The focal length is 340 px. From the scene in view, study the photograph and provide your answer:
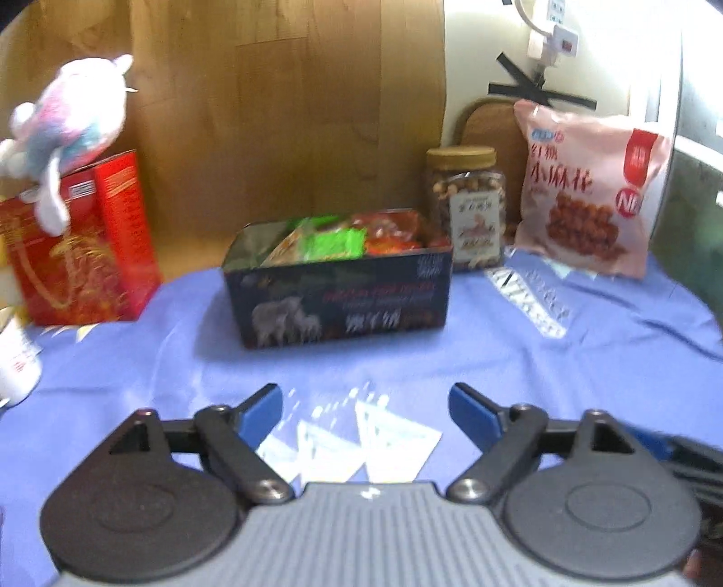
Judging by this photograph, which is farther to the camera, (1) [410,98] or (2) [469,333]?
(1) [410,98]

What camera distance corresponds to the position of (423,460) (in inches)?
8.38

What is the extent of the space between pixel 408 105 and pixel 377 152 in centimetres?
7.8

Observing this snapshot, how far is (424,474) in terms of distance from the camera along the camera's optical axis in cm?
20.4

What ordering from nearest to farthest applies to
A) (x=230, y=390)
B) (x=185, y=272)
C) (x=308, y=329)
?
(x=230, y=390) → (x=308, y=329) → (x=185, y=272)

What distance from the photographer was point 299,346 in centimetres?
31.1

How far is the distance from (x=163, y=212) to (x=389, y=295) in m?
0.350

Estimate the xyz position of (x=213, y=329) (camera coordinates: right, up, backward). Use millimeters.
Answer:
(-164, -21, -325)

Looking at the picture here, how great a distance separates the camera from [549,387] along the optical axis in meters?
0.247

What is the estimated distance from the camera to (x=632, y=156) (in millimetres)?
315

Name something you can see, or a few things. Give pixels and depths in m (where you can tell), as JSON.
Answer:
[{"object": "red carton", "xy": [86, 239], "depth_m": 0.276}, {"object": "gold lid", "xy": [462, 157], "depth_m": 0.357}, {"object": "plush toy", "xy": [68, 122]}, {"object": "wooden panel", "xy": [280, 113], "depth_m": 0.360}, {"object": "pink snack bag", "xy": [588, 194], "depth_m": 0.363}, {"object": "dark tin box", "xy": [339, 298], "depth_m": 0.293}]

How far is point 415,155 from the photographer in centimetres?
43.0

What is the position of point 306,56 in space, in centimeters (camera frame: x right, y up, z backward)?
(-7.7, 30.8, -31.8)

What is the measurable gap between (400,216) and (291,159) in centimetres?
16.4

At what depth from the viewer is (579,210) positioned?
14.99 inches

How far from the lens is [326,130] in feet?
1.269

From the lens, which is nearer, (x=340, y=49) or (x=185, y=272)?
(x=340, y=49)

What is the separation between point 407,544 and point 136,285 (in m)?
0.431
